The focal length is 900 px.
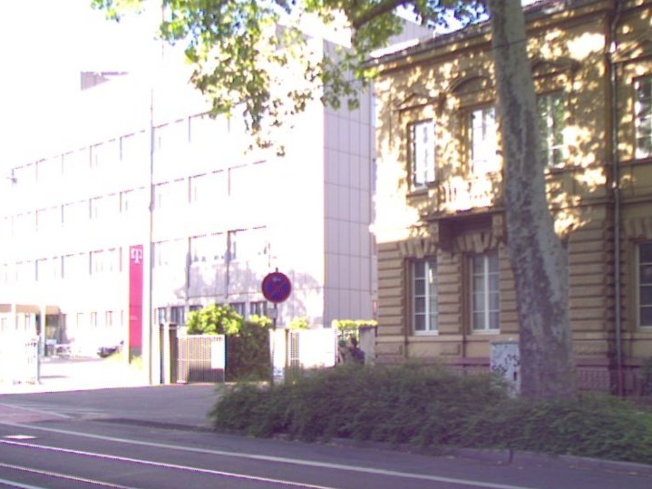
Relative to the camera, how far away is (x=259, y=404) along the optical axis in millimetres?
16190

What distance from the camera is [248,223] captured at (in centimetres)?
6623

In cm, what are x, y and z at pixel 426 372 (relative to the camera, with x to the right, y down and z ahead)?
(157, 194, 1403)

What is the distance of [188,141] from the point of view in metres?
71.5

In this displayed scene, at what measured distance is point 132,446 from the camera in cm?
1204

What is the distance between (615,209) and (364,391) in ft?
39.4

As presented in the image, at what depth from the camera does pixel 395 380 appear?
14.4 metres

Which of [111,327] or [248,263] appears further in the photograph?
[111,327]

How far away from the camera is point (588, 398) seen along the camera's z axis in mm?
12172

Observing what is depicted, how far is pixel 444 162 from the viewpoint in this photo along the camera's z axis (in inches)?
1076

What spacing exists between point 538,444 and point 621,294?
12537 mm

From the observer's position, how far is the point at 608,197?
77.9 feet

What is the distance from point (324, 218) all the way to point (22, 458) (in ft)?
167

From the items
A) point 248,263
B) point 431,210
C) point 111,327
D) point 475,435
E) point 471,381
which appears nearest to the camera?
point 475,435

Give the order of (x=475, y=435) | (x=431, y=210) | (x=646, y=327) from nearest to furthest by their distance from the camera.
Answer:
(x=475, y=435) < (x=646, y=327) < (x=431, y=210)

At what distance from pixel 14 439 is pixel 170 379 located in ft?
69.9

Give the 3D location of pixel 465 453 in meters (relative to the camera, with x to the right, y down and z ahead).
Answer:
(1.81, 2.64, 11.61)

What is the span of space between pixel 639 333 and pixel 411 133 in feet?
30.7

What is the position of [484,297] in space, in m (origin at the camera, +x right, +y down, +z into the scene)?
(4.60, 1.51, 26.40)

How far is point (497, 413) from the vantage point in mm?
12786

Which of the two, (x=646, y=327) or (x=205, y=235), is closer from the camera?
(x=646, y=327)

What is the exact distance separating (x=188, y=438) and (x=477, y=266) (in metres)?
14.8

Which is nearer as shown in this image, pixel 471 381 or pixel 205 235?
pixel 471 381
